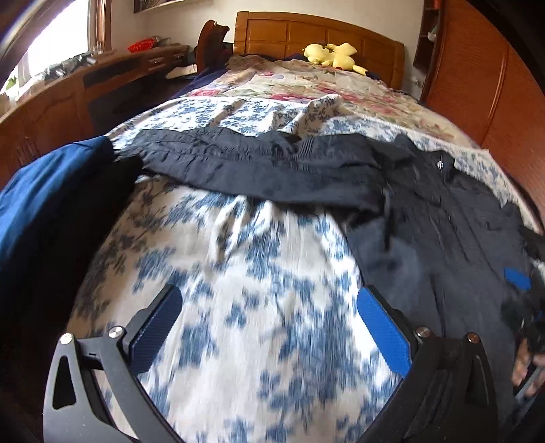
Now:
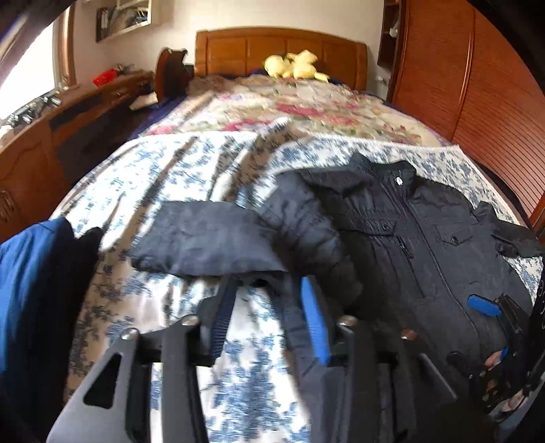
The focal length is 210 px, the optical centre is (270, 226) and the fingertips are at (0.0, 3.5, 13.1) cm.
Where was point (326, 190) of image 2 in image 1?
[382, 155]
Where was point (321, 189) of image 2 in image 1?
[377, 154]
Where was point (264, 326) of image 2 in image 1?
[337, 265]
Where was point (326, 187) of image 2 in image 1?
[382, 154]
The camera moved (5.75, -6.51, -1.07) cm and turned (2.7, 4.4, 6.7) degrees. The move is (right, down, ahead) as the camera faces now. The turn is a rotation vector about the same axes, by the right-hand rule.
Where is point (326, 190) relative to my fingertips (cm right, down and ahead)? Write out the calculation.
Same point in image 1: (382, 155)
Lens distortion: too large to triangulate
Depth ≈ 34.5 cm
Right of the camera ≈ 9.5 cm
Down from the camera ≈ -6.2 cm
From the fingertips = (right, down, depth) - fingertips = (9.5, -6.2, 34.5) - (0.0, 3.5, 13.1) = (9.5, -9.7, 21.4) cm
Between the fingers? no
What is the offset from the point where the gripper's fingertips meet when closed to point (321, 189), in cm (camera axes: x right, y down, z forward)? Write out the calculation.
Same point in image 1: (377, 154)
Lens distortion: too large to triangulate
Depth ≈ 34.2 cm
Right of the camera ≈ 8.6 cm
Down from the camera ≈ -6.2 cm
From the fingertips = (right, down, depth) - fingertips = (8.6, -6.2, 34.2) - (0.0, 3.5, 13.1) = (8.6, -9.7, 21.1) cm
Between the fingers? no
